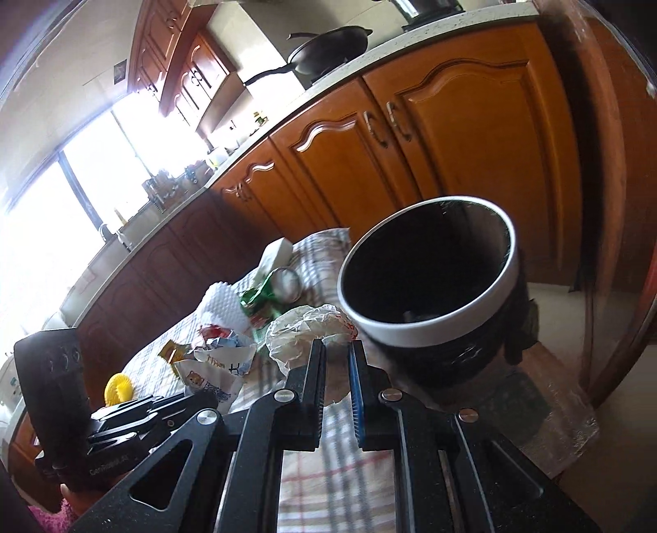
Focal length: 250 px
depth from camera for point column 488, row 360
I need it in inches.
7.6 in.

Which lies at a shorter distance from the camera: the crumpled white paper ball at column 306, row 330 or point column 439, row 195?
The crumpled white paper ball at column 306, row 330.

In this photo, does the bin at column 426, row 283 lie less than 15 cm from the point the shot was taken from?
No.

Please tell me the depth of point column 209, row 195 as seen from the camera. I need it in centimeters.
145.6 cm.

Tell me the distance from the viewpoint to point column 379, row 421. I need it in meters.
0.068 m.

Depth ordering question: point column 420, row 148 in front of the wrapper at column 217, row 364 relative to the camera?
No.

